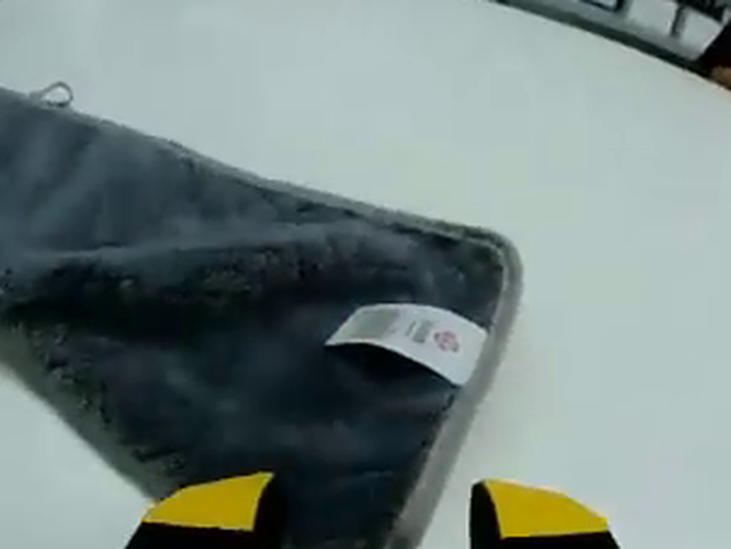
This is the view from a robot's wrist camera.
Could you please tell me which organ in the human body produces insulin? Insulin is produced by the pancreas.
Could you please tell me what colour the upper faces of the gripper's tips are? They are yellow.
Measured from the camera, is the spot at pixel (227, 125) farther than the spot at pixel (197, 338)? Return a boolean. True
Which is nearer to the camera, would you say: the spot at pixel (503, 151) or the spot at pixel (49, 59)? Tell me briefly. Should be the spot at pixel (503, 151).
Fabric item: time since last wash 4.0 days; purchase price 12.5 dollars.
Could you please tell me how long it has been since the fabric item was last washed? It has been 4.0 days since the fabric item was last washed.
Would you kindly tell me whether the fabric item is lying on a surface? Yes, it is lying on a surface.
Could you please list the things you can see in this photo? I can see a cloth with a label, a pale surface beneath it, the two tips of a gripper, and some unclear objects in the top right corner.
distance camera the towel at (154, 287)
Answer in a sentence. Its depth is about 17.8 centimeters.
